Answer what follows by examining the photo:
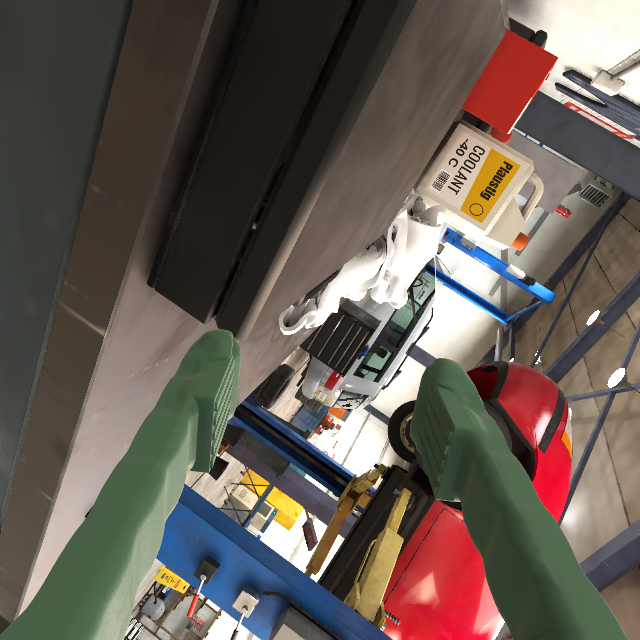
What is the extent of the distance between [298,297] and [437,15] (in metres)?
0.19

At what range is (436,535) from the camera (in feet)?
8.98

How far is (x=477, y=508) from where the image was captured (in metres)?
0.13

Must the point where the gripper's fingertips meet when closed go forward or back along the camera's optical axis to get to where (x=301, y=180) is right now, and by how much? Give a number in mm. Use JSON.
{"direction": "forward", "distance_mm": 66}

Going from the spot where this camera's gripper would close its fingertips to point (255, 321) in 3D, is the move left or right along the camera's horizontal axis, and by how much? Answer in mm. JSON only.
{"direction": "left", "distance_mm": 40}

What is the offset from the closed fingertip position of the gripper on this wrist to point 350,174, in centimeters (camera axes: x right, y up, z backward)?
(1.4, 10.5, -10.1)

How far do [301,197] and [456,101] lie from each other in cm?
29.9

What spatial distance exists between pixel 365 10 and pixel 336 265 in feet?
0.74

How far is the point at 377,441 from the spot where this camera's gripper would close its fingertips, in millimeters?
18813

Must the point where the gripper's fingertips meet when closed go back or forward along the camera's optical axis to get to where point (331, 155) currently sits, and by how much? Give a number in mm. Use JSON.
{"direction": "forward", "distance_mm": 59}

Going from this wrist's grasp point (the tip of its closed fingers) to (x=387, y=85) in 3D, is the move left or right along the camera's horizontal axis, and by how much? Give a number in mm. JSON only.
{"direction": "right", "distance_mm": 29}

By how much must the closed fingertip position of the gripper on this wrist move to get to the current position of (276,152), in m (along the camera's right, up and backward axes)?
(-0.024, 0.105, -0.066)

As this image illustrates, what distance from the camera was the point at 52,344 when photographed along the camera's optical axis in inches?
12.42

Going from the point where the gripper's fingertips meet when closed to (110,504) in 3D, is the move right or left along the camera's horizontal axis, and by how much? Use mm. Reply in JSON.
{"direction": "left", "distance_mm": 43}

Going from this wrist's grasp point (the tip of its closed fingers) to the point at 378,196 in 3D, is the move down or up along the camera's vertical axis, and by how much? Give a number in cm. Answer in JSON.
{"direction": "up", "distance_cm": 12.3}

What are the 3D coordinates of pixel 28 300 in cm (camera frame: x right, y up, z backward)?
(-18.2, 1.2, -31.1)

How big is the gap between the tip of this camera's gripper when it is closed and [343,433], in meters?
18.10

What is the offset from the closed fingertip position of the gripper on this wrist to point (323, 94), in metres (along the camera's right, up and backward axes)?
(-0.001, 0.126, -0.049)

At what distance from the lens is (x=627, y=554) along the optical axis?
5.39 meters

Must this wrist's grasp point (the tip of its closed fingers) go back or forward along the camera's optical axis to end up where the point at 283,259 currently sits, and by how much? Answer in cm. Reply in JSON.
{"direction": "forward", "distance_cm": 8.8}
